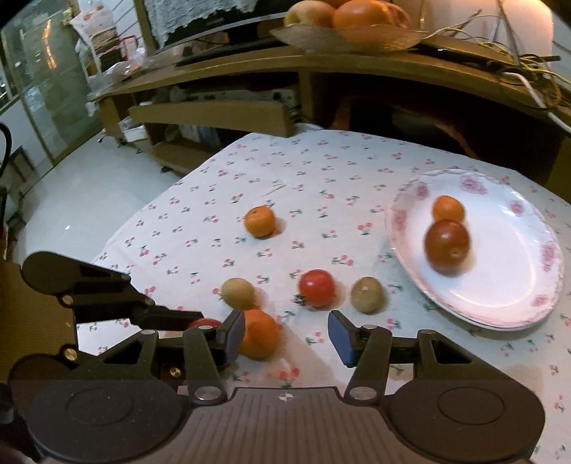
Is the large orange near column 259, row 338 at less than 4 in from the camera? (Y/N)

N

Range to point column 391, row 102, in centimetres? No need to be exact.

The camera is 35 cm from point column 391, row 102.

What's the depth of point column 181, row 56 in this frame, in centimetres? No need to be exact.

I'd say 85 cm.

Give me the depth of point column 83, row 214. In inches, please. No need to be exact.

Depth: 36 in.

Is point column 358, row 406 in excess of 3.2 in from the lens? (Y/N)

N

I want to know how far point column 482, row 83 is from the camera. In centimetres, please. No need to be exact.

Looks like 20 cm.

